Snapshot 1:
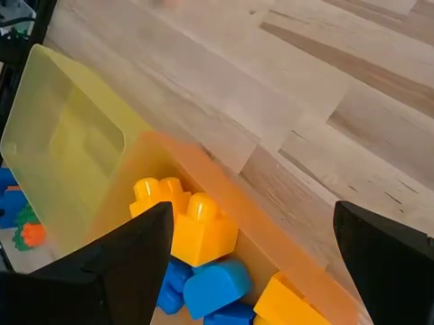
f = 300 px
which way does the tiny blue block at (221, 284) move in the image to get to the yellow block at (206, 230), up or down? up
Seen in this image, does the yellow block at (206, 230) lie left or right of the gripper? left
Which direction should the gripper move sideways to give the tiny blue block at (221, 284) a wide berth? right
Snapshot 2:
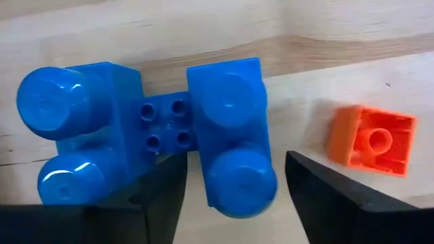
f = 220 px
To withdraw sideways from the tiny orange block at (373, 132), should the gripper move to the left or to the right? left
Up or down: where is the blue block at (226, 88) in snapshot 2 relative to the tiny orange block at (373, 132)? up
